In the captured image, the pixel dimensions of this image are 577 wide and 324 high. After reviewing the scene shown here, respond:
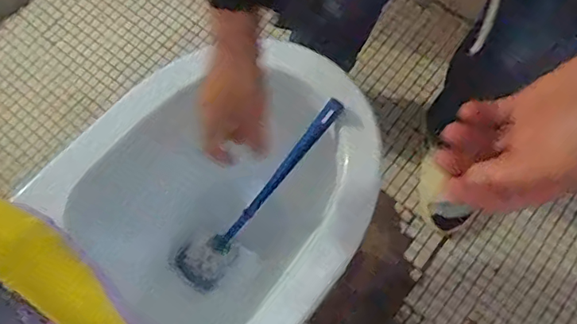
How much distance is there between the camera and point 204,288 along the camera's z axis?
2.481 ft

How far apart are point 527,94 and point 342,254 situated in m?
0.299

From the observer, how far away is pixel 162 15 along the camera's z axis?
1210 millimetres

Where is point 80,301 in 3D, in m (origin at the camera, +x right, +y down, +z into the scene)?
(-0.208, 0.140, 0.528)

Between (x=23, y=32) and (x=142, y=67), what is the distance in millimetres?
290

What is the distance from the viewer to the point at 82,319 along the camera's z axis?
20.51 inches

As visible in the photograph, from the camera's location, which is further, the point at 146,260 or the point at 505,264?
the point at 505,264

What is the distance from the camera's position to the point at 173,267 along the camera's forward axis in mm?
766

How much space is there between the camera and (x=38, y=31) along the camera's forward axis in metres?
1.200

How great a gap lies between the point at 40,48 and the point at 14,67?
0.070 meters

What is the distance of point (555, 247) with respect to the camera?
978 mm

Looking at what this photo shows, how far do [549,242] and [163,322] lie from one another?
2.329 ft

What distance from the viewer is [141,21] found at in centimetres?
121.2

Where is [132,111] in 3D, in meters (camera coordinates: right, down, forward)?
(-0.194, -0.063, 0.655)

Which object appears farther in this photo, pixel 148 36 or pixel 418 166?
pixel 148 36

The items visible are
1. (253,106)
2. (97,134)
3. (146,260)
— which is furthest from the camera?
(146,260)

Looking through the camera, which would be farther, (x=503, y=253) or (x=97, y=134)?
(x=503, y=253)

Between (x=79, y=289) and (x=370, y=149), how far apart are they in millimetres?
352

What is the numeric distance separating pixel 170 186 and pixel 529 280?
0.674 metres

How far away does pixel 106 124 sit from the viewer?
0.649 meters

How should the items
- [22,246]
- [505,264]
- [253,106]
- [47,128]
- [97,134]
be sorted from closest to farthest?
[253,106] < [22,246] < [97,134] < [505,264] < [47,128]

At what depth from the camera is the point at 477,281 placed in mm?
977

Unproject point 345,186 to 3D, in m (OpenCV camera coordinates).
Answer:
(0.067, 0.028, 0.620)
